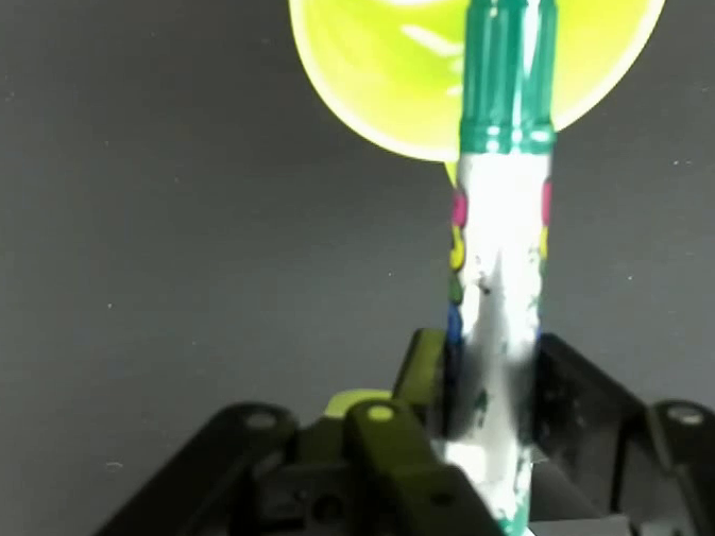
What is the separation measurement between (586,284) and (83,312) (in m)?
0.235

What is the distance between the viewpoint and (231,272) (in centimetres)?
34.3

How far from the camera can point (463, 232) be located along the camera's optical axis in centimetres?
15.4

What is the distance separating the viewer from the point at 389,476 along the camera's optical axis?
10.5 cm

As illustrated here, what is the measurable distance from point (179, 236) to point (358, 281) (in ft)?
0.273

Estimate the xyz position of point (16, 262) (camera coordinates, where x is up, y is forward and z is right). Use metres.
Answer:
(0.002, 0.326, -0.143)

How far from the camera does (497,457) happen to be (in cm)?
15.5

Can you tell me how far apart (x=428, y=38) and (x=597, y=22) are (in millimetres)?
69

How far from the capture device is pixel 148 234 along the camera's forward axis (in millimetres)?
325

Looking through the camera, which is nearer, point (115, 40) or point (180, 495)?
point (180, 495)

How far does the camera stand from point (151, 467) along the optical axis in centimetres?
42.6

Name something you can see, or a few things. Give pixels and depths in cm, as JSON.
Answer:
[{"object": "marker", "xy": [503, 222], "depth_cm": 15.0}, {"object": "mug", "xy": [388, 63], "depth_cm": 22.8}]

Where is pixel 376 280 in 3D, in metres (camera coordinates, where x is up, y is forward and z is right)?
(-0.006, 0.358, 0.009)

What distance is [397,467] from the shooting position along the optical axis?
10.9 centimetres

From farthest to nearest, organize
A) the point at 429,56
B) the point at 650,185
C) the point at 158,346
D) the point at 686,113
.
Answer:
1. the point at 158,346
2. the point at 650,185
3. the point at 686,113
4. the point at 429,56

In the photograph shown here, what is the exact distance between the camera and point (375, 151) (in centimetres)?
31.2

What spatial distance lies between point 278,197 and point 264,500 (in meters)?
0.223

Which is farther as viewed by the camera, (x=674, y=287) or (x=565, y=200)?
(x=674, y=287)
